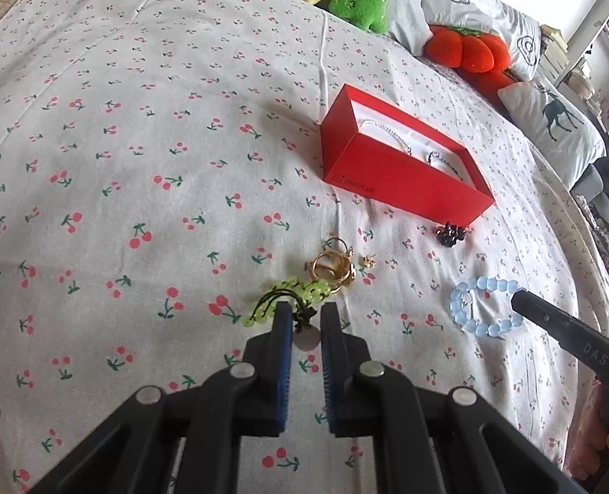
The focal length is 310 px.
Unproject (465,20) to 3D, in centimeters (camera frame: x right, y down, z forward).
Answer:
(55.2, -76.3, 71.0)

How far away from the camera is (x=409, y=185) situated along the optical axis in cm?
25.7

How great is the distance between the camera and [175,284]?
153mm

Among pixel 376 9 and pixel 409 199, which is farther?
pixel 376 9

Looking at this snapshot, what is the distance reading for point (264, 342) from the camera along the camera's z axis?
0.310 feet

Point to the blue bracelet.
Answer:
(486,305)

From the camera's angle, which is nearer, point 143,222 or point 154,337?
point 154,337

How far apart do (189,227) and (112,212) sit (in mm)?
50

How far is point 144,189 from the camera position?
6.76 inches

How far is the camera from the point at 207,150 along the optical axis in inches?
8.28

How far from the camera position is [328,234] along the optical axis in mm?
222

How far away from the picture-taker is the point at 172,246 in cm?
16.4

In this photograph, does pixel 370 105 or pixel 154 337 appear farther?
pixel 370 105

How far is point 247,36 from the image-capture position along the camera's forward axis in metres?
0.350

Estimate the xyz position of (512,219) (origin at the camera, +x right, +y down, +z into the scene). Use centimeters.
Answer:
(33.5, -4.2, 40.6)

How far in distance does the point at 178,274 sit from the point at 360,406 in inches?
4.91

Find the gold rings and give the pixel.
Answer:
(332, 266)

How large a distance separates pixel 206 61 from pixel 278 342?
1.033ft

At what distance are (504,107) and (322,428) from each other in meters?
1.051

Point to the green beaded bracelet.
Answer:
(290, 290)
